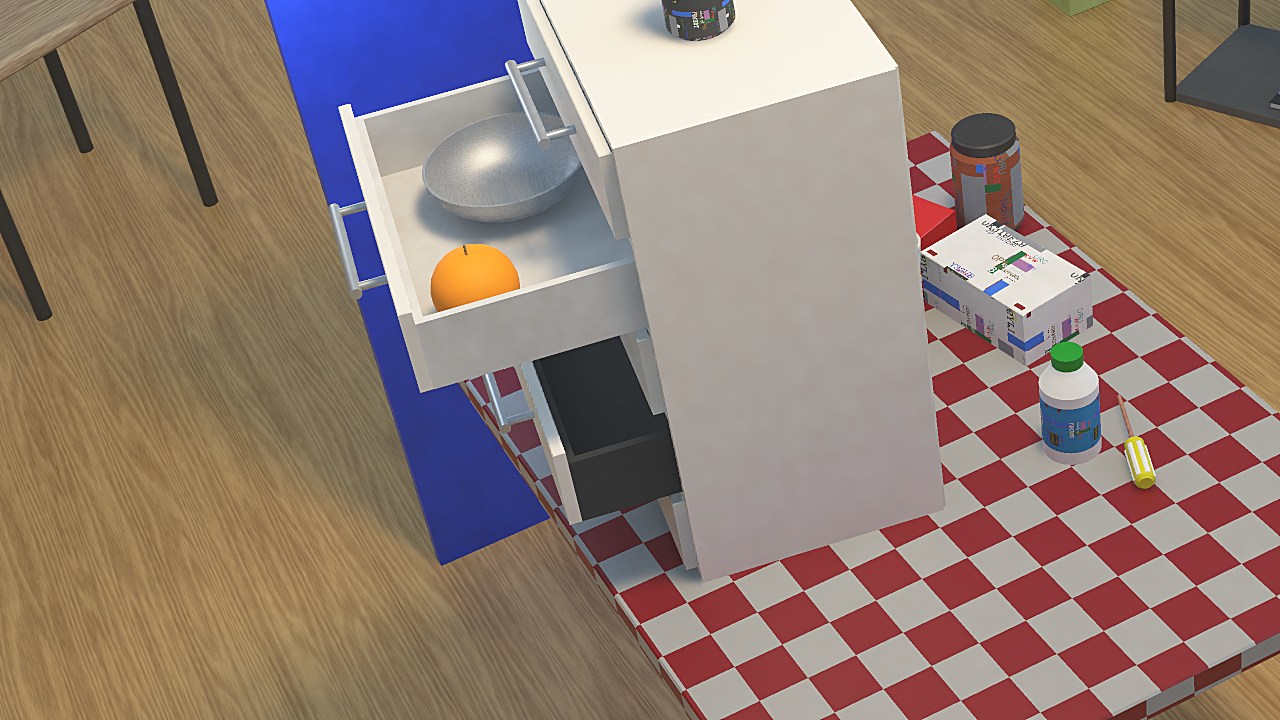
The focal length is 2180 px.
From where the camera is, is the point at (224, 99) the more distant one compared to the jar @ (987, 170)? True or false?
True

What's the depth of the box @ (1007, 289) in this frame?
I'd estimate 2.22 m.

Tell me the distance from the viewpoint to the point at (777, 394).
The point at (777, 394) sits about 1.95 m away.

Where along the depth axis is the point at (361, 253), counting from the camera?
Maybe 2.76 m.

